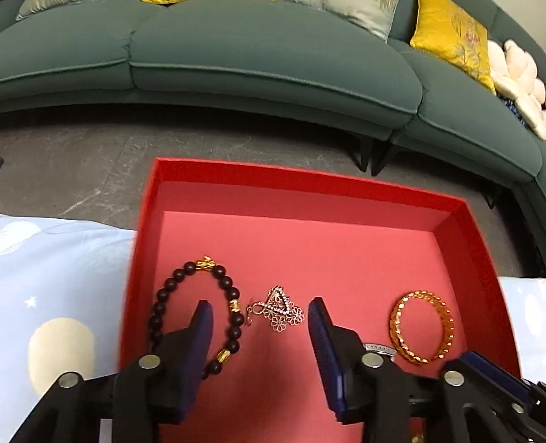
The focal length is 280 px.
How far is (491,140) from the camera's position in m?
0.640

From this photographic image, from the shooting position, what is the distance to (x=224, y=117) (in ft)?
2.948

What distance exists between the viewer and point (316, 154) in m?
0.885

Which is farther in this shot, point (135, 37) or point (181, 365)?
point (135, 37)

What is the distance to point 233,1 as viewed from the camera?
1.999 feet

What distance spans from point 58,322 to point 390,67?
30.10 inches

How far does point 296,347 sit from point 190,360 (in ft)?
0.298

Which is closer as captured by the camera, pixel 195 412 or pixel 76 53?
pixel 195 412

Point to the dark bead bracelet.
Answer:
(194, 310)

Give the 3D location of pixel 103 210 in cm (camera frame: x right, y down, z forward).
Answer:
(-41.6, -3.2, 60.4)

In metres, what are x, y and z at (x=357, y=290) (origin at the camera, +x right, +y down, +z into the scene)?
(0.059, 0.047, 0.184)

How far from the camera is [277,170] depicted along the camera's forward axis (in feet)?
0.539

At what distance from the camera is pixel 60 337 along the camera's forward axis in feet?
0.392

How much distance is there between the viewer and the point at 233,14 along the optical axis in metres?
0.548

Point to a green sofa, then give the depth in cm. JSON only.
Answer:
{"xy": [187, 46], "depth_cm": 49.0}

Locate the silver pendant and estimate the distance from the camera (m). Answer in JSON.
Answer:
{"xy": [278, 309], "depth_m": 0.163}

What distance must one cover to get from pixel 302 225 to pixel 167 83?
20.84 inches

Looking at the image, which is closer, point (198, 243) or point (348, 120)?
point (198, 243)

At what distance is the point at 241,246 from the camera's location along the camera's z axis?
0.600 feet

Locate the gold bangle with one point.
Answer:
[421,327]

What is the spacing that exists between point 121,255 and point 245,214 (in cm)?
8.9

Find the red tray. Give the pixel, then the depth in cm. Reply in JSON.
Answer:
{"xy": [305, 187], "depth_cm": 17.8}
